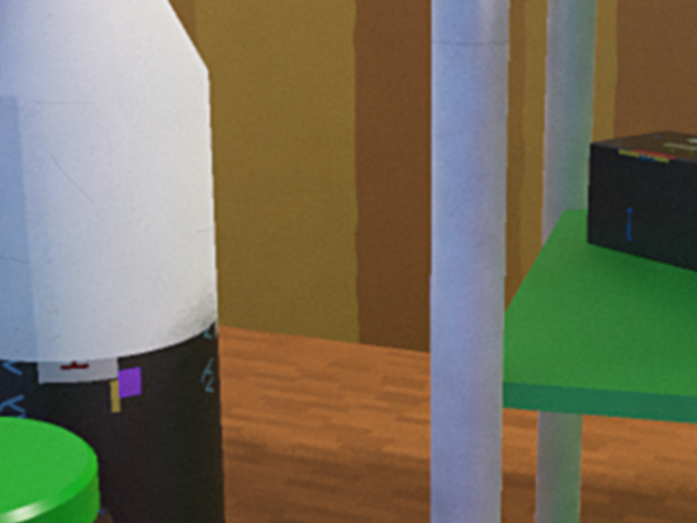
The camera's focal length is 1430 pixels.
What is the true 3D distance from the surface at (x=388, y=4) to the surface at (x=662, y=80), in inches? 21.0 inches
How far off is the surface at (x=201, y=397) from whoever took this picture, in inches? 17.5 inches
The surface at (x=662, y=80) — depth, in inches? 102.3 inches
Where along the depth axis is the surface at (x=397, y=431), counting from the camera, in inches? 30.7 inches
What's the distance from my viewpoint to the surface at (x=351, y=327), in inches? 115.3 inches
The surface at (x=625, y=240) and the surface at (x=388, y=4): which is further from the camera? the surface at (x=388, y=4)
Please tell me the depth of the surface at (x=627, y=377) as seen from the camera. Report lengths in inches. 15.6 inches
